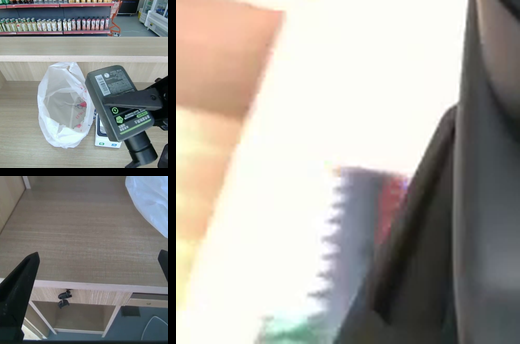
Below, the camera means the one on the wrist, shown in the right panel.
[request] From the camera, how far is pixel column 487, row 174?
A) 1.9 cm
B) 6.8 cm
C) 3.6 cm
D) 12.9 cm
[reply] B)
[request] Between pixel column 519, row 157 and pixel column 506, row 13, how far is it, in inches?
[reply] 0.7 in.
